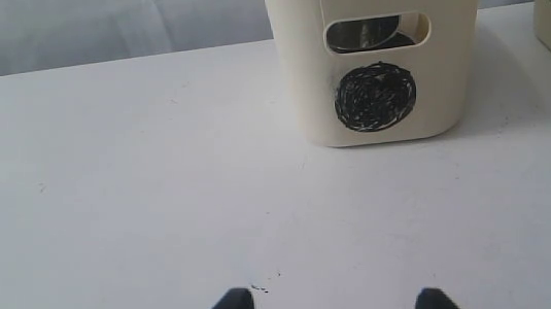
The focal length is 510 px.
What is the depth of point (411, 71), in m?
0.375
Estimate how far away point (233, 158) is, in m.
0.451
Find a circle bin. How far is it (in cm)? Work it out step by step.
Pixel: (385, 93)
Edges: (279, 55), (470, 55)
Size in pixels = 470 - 279 = 191 px
True size ≈ 14.3 cm
Depth = focal length · true size / size in pixels = 510 · 14.3 / 191 = 38.2 cm
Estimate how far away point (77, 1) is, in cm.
66.1
